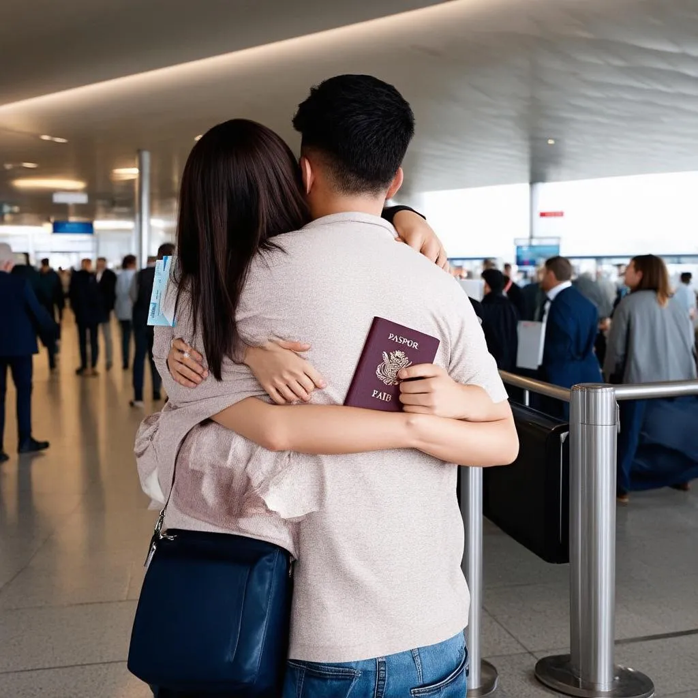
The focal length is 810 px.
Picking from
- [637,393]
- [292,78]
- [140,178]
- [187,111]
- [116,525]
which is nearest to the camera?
[637,393]

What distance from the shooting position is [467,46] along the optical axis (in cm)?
894

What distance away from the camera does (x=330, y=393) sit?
4.13 feet

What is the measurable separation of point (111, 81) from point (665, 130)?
27.1ft

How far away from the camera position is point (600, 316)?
11031 millimetres

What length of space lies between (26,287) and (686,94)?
836cm

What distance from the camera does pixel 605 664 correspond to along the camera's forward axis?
2682 mm

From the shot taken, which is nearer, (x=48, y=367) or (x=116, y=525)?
(x=116, y=525)

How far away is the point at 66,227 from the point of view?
25.4m

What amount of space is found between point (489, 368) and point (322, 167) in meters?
0.43

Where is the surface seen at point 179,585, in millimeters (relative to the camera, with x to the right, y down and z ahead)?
(-260, 362, 1243)

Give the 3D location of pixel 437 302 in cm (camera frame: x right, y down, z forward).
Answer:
(14, -7, 125)

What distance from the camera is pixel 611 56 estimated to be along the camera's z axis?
8906mm

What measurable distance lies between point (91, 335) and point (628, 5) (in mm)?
9195

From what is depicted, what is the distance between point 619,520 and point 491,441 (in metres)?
3.72

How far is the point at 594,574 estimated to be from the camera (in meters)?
2.62

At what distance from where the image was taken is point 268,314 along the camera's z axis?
126 cm

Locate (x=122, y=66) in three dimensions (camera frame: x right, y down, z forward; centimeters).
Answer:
(-295, -368, 1055)

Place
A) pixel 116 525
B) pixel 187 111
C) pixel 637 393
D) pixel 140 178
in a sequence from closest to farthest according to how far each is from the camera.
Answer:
1. pixel 637 393
2. pixel 116 525
3. pixel 187 111
4. pixel 140 178

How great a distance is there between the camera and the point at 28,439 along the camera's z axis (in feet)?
22.8

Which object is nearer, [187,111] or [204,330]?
[204,330]

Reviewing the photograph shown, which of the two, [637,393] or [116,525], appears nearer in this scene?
[637,393]

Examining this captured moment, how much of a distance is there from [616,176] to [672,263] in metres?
3.03
